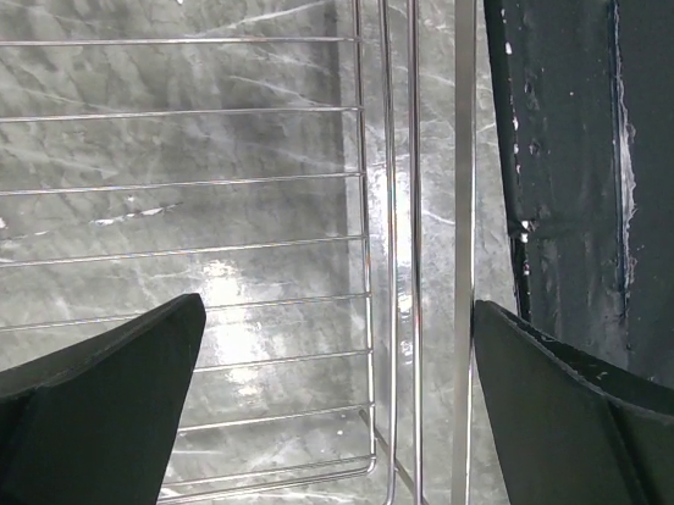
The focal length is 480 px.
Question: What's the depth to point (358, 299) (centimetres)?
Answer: 26.7 cm.

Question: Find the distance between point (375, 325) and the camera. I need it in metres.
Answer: 0.272 m.

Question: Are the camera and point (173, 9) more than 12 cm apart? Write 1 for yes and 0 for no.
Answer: 1

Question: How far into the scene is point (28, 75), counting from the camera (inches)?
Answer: 8.7 in.

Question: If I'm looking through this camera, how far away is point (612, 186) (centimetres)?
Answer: 26.8 cm.

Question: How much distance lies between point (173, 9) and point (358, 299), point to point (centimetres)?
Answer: 17.0 cm.

